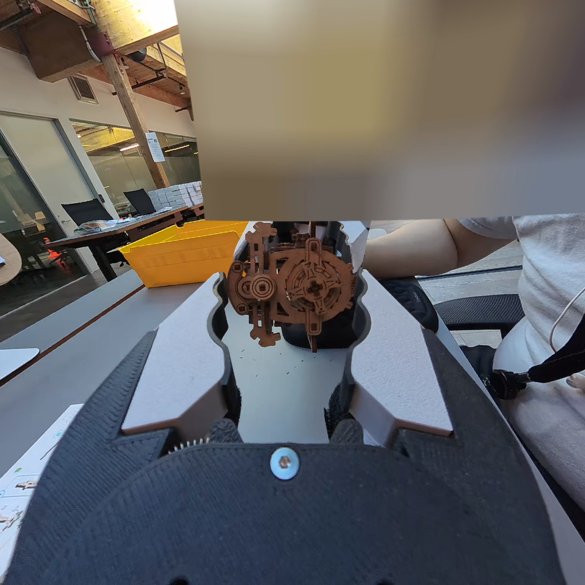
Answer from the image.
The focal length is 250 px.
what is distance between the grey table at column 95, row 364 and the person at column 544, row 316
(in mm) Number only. 529
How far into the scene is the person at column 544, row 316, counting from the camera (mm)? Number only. 233
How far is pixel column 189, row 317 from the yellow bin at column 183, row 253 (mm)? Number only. 452
